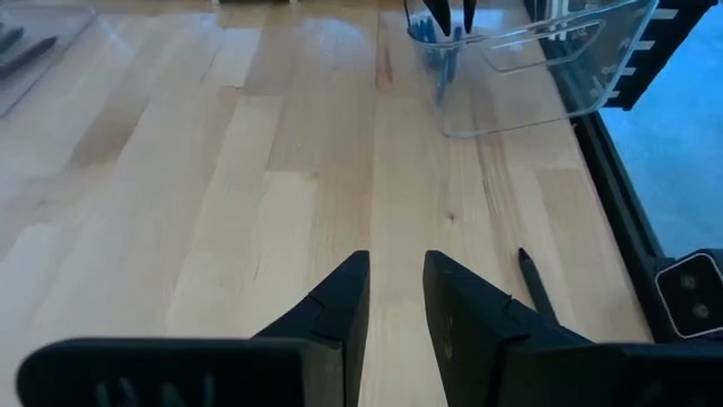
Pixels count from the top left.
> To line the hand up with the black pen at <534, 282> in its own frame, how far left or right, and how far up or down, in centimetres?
Right by 11 cm; down by 8 cm.
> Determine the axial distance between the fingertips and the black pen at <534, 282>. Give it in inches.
5 in.
